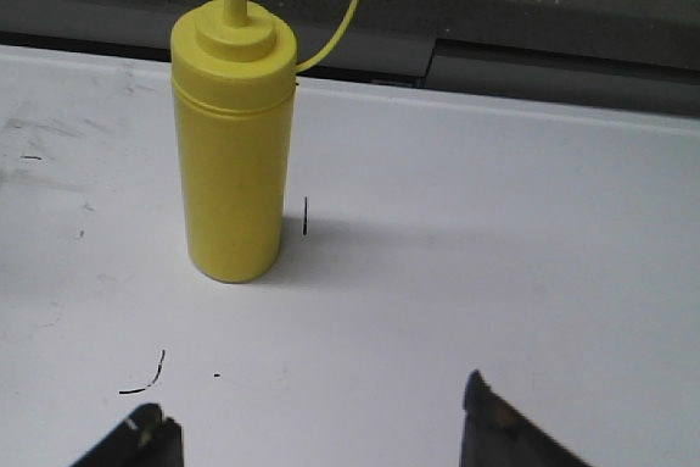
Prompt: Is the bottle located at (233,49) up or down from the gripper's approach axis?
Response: up

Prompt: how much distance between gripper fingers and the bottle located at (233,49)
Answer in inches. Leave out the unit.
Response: 8.2

